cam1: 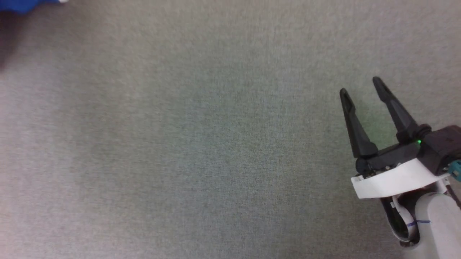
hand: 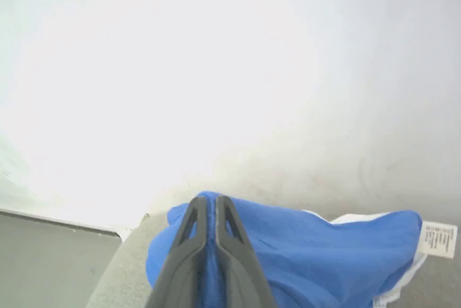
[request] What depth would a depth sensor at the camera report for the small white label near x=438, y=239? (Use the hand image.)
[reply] 21.1 centimetres.
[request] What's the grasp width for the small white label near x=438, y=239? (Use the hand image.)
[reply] 2.9 centimetres.
